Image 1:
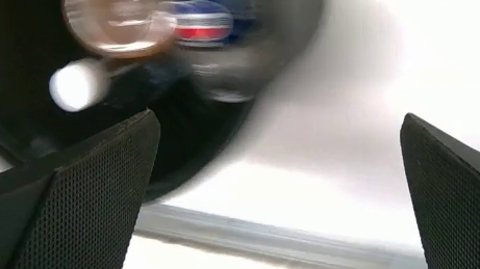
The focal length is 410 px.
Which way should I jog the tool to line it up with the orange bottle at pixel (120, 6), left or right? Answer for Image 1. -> Left.
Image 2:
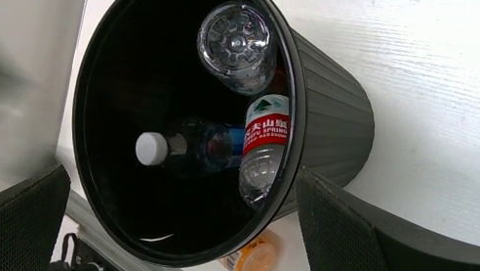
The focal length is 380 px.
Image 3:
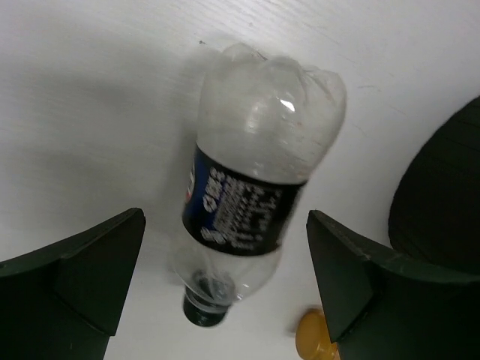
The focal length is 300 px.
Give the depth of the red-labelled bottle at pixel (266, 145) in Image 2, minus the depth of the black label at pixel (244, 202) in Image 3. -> 254 mm.
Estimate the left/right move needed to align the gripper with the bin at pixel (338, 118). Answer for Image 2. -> Right by 125 mm.
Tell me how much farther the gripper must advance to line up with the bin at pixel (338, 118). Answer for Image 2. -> Approximately 130 mm.
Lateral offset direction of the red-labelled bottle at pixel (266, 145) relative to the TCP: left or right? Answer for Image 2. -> Right.
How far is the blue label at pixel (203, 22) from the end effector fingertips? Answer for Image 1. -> Approximately 103 mm.
